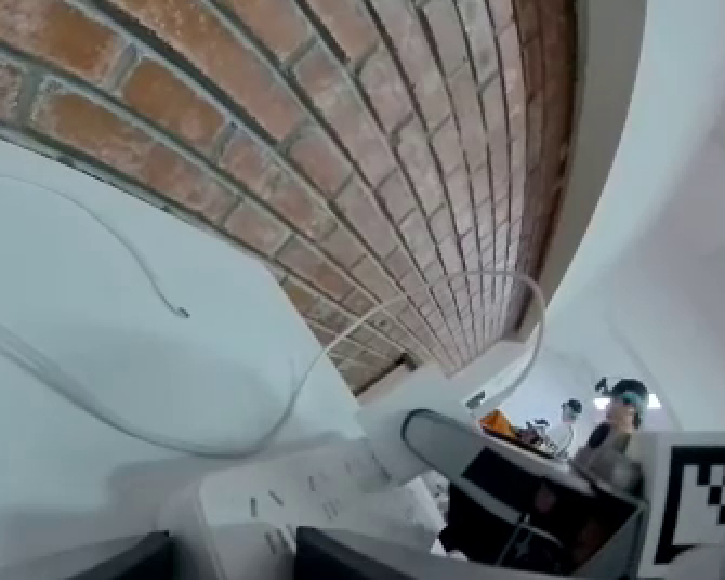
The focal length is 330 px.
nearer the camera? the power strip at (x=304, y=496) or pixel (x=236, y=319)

power strip at (x=304, y=496)

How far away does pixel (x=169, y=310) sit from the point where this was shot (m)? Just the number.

0.188

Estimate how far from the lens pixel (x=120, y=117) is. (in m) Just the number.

0.233

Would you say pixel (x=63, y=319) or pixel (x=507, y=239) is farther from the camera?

pixel (x=507, y=239)

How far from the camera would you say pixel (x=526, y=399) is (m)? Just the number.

3.614

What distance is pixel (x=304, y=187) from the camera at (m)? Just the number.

0.441

